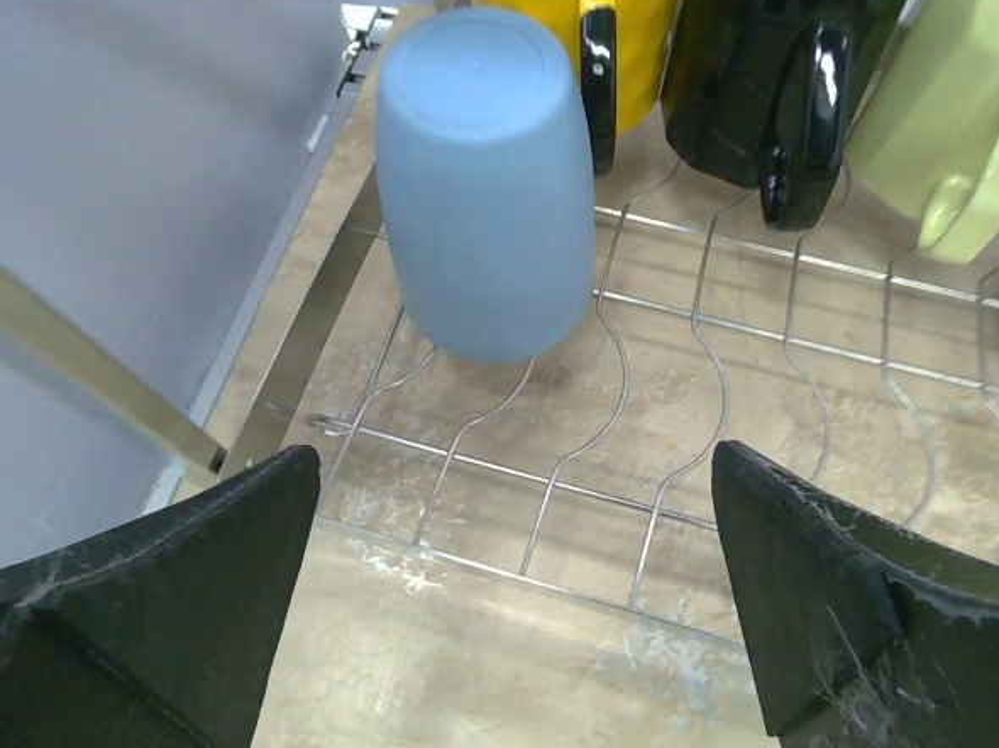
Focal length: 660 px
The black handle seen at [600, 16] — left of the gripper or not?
Nope.
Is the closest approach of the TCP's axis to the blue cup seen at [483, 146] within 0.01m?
Nope.
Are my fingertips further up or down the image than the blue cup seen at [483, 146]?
Down.
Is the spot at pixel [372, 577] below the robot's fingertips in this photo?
Yep.
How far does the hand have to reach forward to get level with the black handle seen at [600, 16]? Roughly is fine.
0.16m.
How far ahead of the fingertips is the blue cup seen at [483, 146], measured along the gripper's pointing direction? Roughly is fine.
0.07m.
